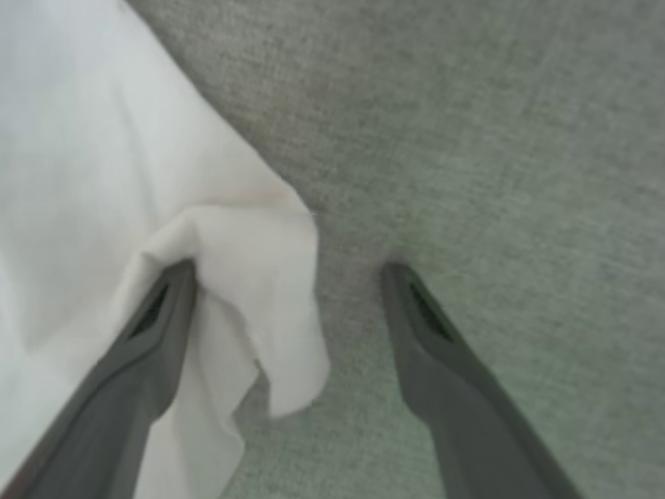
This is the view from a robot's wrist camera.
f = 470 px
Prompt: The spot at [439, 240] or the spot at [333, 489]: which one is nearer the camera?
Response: spot at [439, 240]

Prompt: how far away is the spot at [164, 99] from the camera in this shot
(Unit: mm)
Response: 81

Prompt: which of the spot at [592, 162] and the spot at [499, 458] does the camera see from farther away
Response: spot at [592, 162]

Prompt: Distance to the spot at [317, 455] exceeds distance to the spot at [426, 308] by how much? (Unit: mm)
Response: 20

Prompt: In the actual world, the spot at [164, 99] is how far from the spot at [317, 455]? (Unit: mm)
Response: 87

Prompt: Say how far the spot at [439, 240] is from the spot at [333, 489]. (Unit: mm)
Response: 69

